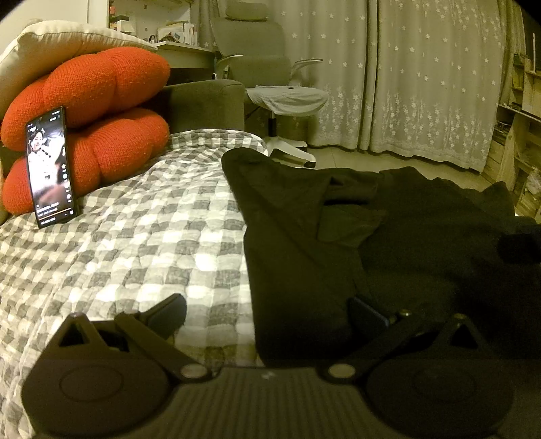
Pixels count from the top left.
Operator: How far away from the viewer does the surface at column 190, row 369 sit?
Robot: It's about 0.060 m away.
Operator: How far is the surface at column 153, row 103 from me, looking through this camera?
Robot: I'd say 0.455 m.
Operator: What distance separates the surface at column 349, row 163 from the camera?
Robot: The depth is 1.481 m.
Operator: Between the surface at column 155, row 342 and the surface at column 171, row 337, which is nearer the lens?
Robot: That would be the surface at column 155, row 342.
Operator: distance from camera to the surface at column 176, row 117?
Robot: Roughly 0.487 m.
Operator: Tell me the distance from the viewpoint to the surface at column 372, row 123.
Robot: That's 1.511 m.
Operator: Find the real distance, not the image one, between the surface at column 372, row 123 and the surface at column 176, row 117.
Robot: Roughly 1.480 m.
